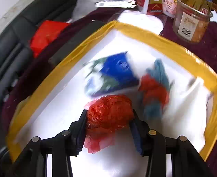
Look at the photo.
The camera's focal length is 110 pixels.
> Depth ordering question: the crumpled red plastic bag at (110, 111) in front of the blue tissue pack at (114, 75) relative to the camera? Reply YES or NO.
YES.
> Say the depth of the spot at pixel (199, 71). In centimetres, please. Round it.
11 centimetres or so.
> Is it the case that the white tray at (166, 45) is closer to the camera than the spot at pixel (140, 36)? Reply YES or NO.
YES.
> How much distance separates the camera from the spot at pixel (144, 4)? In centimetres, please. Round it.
About 19 centimetres.
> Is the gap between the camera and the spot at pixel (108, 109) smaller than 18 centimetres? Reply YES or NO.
YES.
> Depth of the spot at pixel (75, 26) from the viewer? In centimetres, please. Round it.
About 24 centimetres.
